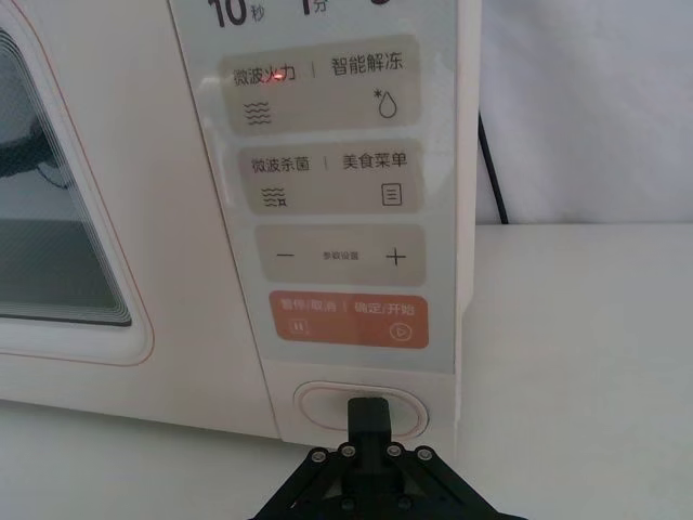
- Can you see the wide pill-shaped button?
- yes
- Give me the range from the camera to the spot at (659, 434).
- around 0.201 metres
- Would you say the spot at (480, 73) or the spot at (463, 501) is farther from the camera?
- the spot at (480, 73)
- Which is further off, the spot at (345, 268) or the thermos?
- I don't see any thermos in this image.
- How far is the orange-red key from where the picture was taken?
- around 0.155 metres
